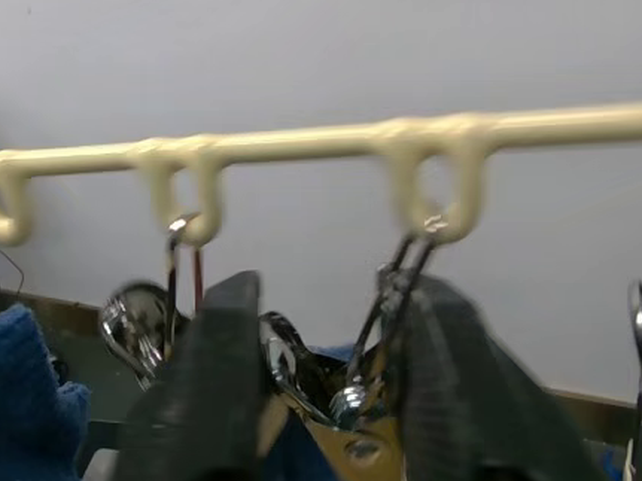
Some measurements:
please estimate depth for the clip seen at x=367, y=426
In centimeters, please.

9.3 cm

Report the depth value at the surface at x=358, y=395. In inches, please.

3.6 in

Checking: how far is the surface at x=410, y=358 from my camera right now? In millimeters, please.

83 mm

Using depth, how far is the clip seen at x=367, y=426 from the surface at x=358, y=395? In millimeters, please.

5 mm

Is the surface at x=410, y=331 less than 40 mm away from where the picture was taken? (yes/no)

no

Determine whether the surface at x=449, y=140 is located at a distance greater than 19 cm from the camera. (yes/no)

no

